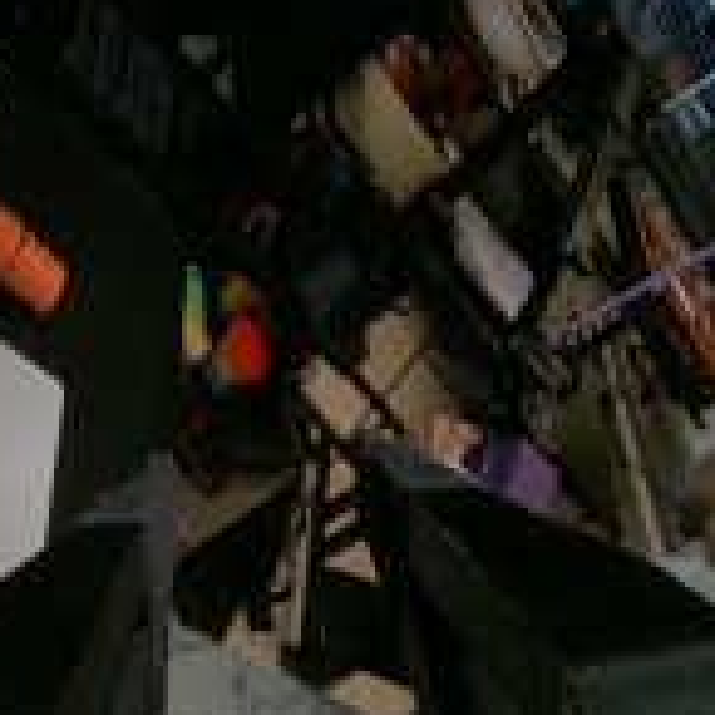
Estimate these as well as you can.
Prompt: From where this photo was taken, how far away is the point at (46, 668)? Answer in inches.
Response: 3.0

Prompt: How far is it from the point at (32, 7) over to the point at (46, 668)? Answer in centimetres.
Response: 69.3

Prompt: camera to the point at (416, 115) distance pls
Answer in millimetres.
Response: 1534

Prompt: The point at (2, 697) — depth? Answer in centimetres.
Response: 7.1

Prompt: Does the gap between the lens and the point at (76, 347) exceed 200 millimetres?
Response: Yes.

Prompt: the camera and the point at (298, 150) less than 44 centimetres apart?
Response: No.

